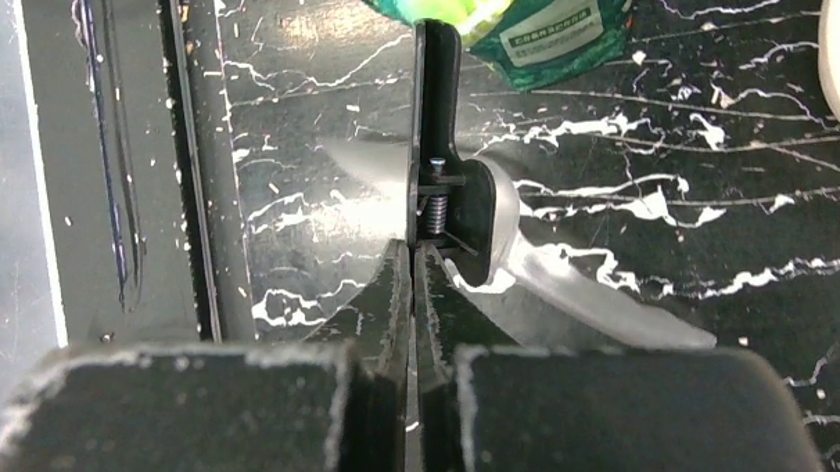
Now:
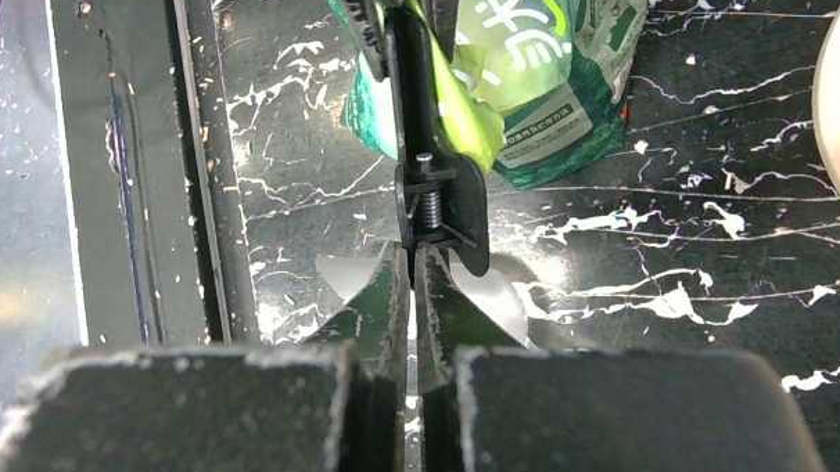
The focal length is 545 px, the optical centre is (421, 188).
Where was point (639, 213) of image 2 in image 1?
[630, 121]
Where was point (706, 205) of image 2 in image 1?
[692, 117]
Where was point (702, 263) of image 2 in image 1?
[681, 170]
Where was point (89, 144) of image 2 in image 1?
[51, 14]
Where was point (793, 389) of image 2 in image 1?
[745, 285]
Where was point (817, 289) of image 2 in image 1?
[778, 198]
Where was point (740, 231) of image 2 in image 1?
[720, 143]
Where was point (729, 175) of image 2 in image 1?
[717, 90]
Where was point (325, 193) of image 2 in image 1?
[317, 82]
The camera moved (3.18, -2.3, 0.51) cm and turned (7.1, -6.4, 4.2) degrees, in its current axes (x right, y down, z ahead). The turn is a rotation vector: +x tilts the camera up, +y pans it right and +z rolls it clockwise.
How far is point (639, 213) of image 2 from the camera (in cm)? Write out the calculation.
In image 1: (630, 121)
Lens distortion: small
Corrected for the turn = (630, 121) rotated by (-7.1, 6.4, -4.2) degrees = (698, 169)
Shift in x = 698 - 639 = 59 px
Pixels from centre = 698 - 421 = 277 px
Depth = (focal length × move right - pixels from centre × move ahead) / shift = (545 × 3.18 - 277 × 0.51) / 59 = (1733.1 - 141.27) / 59 = 1591.83 / 59 = 27.0 cm
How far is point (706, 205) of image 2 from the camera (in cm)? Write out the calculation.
In image 1: (692, 117)
Lens distortion: small
Corrected for the turn = (692, 117) rotated by (-7.1, 6.4, -4.2) degrees = (765, 160)
Shift in x = 765 - 706 = 59 px
Pixels from centre = 765 - 421 = 344 px
Depth = (focal length × move right - pixels from centre × move ahead) / shift = (545 × 3.18 - 344 × 0.51) / 59 = (1733.1 - 175.44) / 59 = 1557.66 / 59 = 26.4 cm
